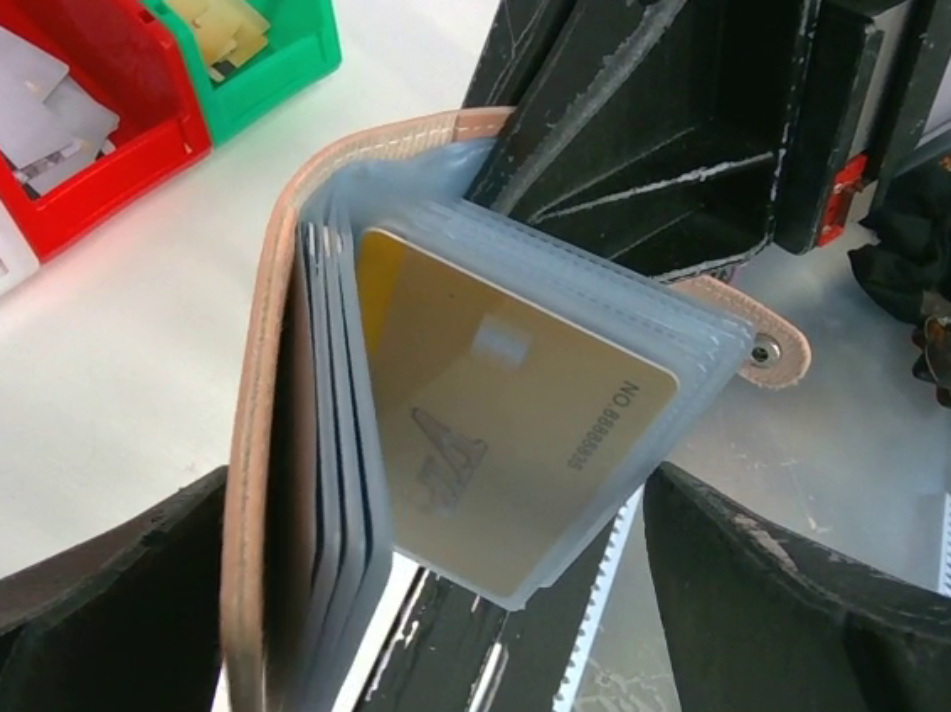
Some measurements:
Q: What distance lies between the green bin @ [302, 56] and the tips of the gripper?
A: Roughly 40.0 cm.
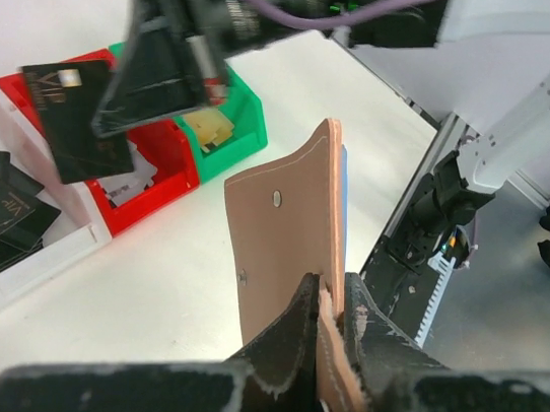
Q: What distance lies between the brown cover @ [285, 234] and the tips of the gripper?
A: Roughly 3.0 cm.
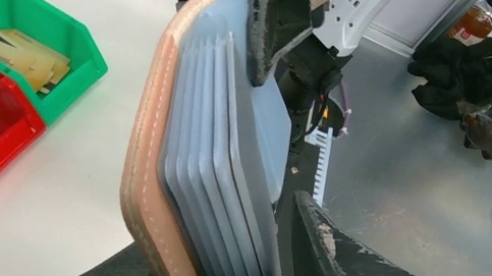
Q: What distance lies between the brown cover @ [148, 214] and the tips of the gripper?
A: Roughly 7.6 cm.
